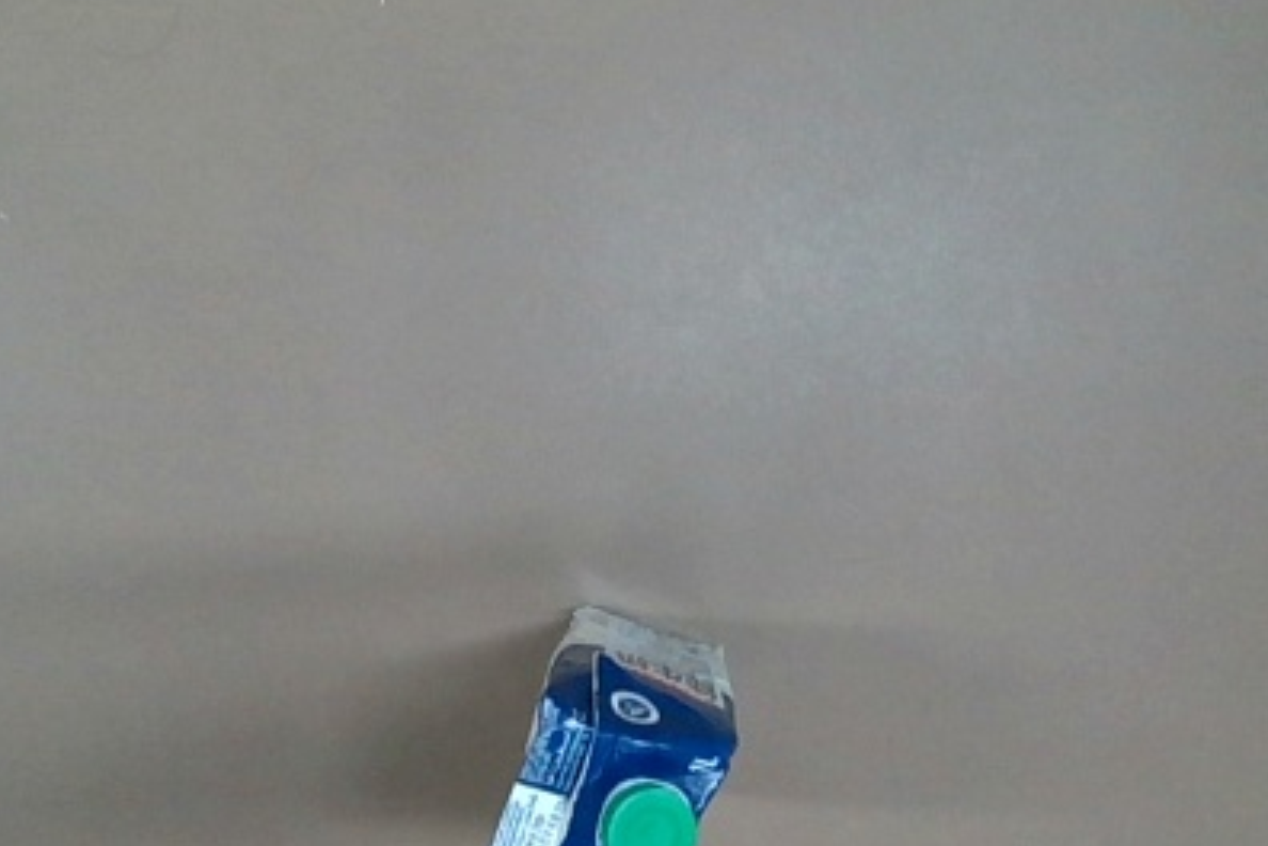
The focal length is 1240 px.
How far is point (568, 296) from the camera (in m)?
0.58
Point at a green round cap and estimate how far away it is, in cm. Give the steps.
Position in the image: (645, 825)
Opposite edges: (600, 839), (696, 839)
Apparent size = 696 - 600 = 96 px
True size ≈ 3.1 cm
Depth = focal length * true size / apparent size = 1240 * 3.1 / 96 = 40.0 cm
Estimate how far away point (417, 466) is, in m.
0.59
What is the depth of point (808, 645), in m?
0.61
